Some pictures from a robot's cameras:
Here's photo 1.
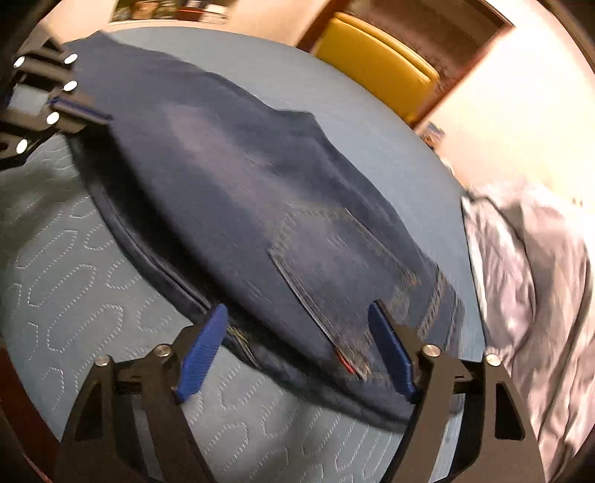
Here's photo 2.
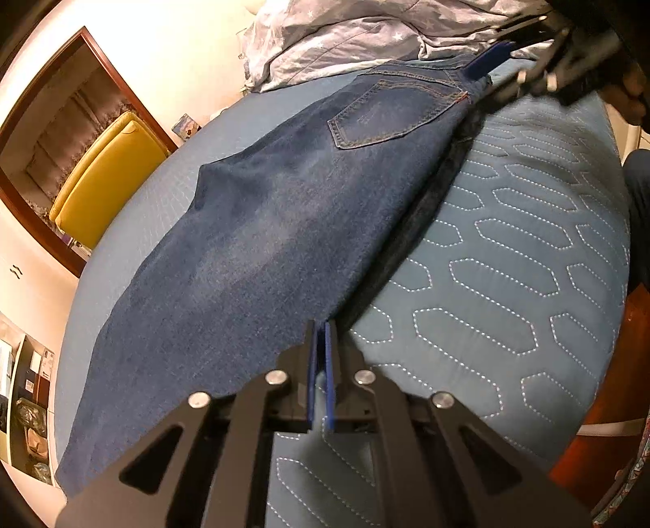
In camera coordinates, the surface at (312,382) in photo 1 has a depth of 0.14 m.
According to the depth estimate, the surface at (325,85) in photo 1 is 0.69 m from the camera.
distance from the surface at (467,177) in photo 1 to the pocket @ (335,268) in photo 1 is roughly 2.22 m
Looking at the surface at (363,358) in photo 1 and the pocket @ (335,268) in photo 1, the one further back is the pocket @ (335,268) in photo 1.
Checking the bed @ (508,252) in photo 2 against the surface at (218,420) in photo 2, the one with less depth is the surface at (218,420) in photo 2.
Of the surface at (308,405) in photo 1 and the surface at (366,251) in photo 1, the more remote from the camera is the surface at (366,251) in photo 1.
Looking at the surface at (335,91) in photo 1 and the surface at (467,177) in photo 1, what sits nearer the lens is the surface at (335,91) in photo 1.
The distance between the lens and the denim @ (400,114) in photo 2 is 0.21 m.
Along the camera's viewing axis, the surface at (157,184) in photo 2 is 0.77 m out.
